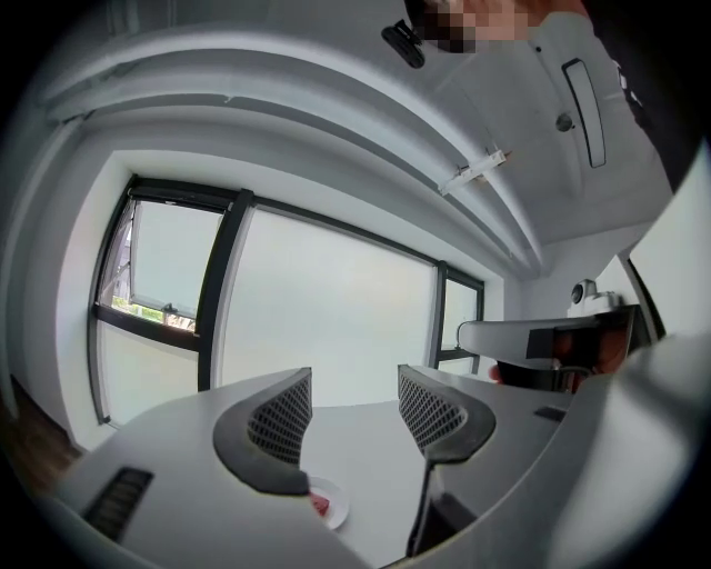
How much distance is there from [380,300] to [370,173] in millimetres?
846

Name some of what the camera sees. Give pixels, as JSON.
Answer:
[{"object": "plate", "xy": [334, 508]}]

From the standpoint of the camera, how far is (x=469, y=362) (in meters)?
1.66

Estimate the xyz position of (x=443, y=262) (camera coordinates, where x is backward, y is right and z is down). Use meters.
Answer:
(-1.445, 0.820, -0.216)

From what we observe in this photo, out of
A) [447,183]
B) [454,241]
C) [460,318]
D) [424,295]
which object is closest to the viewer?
[447,183]

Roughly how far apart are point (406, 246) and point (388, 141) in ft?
2.61

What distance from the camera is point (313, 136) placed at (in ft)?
2.20

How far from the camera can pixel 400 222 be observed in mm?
978

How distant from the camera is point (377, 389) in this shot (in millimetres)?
1155

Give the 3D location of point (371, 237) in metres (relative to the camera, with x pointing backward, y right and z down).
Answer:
(-1.171, 0.115, -0.350)

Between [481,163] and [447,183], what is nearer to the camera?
[481,163]

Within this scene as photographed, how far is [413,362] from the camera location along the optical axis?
1.33 m

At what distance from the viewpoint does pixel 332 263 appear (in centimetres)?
108.7

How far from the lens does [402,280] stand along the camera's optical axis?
1.33m

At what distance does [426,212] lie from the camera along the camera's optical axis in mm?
1040

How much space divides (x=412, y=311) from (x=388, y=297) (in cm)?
28.3

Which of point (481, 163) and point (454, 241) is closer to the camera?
point (481, 163)

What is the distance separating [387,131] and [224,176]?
83.9 cm
